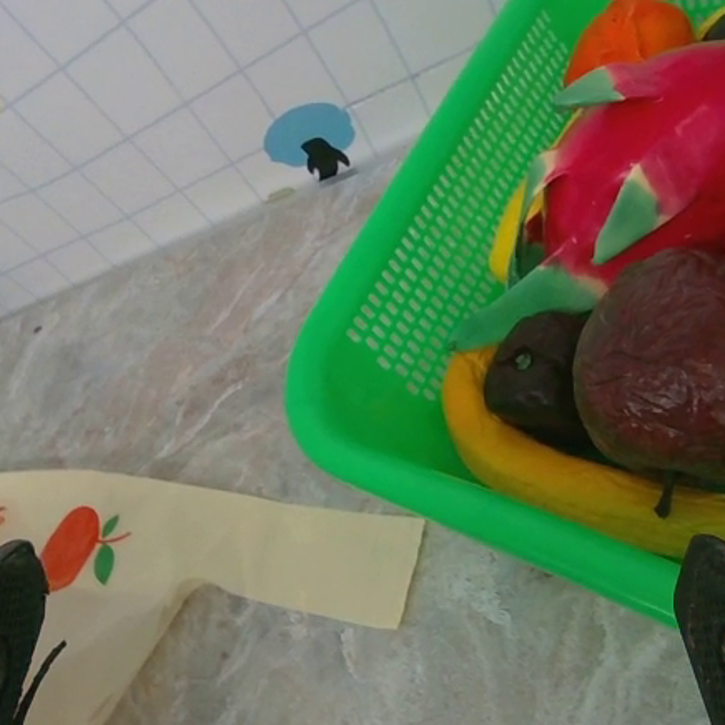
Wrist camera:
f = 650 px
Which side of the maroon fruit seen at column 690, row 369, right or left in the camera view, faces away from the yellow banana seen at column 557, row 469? Right
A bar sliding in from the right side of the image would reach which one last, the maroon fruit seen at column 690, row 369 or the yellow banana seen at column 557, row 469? The yellow banana
